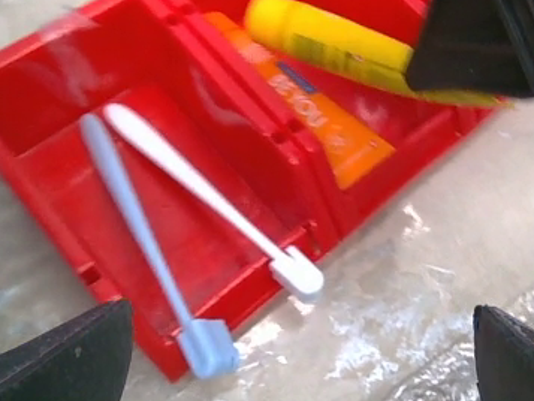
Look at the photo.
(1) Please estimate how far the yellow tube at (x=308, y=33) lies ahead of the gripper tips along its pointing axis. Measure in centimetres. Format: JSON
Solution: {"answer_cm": 19.1}
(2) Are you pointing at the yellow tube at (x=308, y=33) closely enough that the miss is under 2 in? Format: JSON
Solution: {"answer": true}
